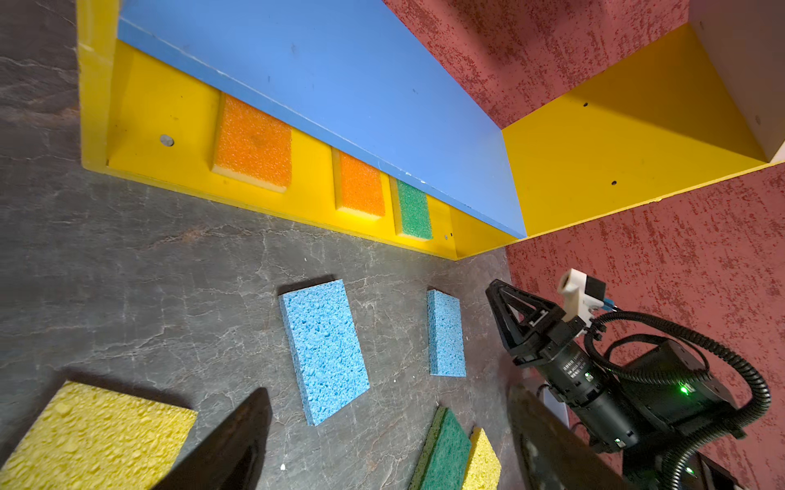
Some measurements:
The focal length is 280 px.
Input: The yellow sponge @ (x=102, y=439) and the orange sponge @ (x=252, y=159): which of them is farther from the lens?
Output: the orange sponge
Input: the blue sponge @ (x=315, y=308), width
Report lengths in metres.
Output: 0.076 metres
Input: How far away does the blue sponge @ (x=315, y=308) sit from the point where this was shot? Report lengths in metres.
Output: 0.291 metres
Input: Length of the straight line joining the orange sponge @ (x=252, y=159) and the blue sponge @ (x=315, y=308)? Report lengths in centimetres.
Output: 15.2 centimetres
